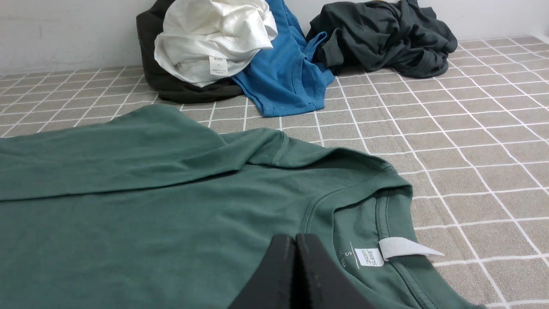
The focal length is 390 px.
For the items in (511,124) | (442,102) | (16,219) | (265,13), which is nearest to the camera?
(16,219)

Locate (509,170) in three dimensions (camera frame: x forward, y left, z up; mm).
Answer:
(387, -225, -9)

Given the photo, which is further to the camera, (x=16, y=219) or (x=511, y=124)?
(x=511, y=124)

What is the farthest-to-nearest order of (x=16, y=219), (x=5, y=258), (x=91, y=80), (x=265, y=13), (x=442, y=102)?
(x=91, y=80)
(x=265, y=13)
(x=442, y=102)
(x=16, y=219)
(x=5, y=258)

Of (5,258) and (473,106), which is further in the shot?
(473,106)

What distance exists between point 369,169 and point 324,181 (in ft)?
0.148

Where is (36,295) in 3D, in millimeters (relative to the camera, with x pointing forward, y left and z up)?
(303, 191, -104)

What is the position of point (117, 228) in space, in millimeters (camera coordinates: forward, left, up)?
(360, 152, -62)

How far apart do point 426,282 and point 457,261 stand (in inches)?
1.42

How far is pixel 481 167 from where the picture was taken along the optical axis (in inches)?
15.58

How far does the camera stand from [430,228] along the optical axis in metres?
0.332

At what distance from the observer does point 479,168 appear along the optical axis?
395mm

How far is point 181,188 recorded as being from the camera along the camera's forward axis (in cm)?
40.2

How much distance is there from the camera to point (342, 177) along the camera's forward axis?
392mm

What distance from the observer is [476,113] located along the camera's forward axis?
488 millimetres

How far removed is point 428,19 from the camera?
626mm

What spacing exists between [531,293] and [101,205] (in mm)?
375

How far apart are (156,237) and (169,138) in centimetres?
16.4

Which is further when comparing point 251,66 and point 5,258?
point 251,66

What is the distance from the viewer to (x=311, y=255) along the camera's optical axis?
0.098 metres

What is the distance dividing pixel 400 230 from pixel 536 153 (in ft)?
0.639

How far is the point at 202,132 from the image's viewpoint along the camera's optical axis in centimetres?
47.3

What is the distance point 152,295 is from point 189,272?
0.103 feet
